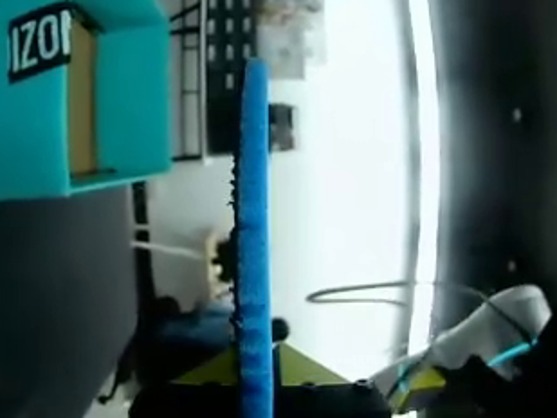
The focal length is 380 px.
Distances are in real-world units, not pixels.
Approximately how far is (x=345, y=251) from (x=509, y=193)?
1.608m

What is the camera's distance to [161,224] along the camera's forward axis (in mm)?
3156

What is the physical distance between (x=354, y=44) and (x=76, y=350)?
3.255 m

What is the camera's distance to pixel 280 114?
8.978 ft

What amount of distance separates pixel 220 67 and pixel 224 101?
268 mm

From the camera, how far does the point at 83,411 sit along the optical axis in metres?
0.525

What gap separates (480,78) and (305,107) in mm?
1594

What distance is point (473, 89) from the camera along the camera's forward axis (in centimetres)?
287.7

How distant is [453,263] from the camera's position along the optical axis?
3091mm

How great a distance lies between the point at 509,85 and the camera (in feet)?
9.066

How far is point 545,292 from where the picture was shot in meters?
2.474

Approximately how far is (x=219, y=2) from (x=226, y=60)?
1.663 ft

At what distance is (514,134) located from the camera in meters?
2.826

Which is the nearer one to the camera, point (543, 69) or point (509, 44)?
point (543, 69)

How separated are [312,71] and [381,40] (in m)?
0.736

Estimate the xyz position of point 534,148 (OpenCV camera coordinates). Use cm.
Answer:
(210.0, -47.9, 258.3)

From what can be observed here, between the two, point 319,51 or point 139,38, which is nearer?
point 139,38

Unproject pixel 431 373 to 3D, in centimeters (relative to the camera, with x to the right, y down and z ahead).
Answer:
(10.5, 11.2, 22.8)

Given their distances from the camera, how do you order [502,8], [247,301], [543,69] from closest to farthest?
[247,301]
[543,69]
[502,8]

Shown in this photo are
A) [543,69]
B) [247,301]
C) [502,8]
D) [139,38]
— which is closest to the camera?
[247,301]

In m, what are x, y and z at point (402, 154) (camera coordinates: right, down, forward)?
(1.118, -0.488, 3.271)

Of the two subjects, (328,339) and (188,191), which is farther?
(328,339)

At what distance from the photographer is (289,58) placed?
2763mm
